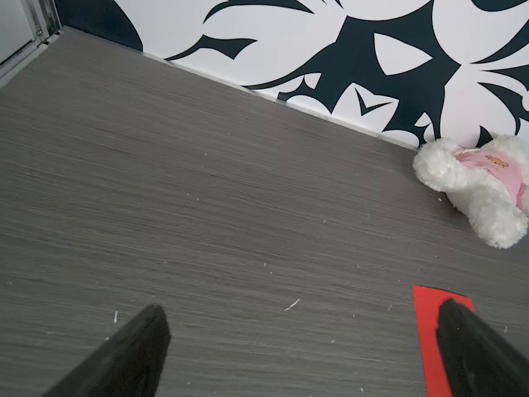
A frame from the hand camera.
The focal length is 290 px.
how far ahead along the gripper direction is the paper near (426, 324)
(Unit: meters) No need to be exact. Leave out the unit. 0.20
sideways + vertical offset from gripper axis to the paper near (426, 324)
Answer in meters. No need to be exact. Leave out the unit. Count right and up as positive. [+0.18, -0.28]
